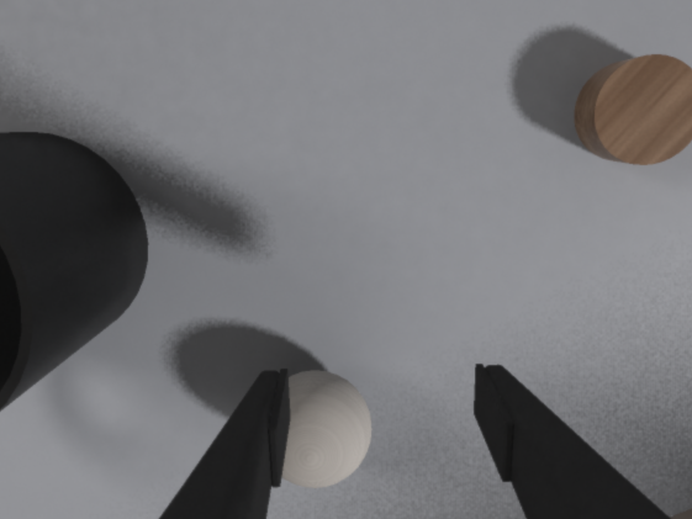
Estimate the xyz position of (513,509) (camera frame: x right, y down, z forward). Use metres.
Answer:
(0.072, 0.107, 0.254)

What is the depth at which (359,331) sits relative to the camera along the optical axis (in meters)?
0.24

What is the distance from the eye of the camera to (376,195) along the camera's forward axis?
0.743 feet

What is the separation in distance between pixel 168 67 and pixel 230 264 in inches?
3.03

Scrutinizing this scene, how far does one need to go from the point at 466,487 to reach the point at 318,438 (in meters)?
0.09

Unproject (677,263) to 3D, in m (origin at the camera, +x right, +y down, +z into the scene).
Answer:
(0.126, 0.001, 0.229)

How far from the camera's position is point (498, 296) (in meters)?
0.23

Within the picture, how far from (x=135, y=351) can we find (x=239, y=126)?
4.02 inches

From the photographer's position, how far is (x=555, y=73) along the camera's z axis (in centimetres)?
21.5

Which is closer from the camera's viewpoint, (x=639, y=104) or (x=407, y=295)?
(x=639, y=104)

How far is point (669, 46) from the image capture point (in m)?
0.21

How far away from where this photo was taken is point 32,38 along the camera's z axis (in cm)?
21.8

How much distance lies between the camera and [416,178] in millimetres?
225

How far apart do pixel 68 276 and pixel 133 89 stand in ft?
0.28

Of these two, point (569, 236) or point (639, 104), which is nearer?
point (639, 104)

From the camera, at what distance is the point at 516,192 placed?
225 millimetres
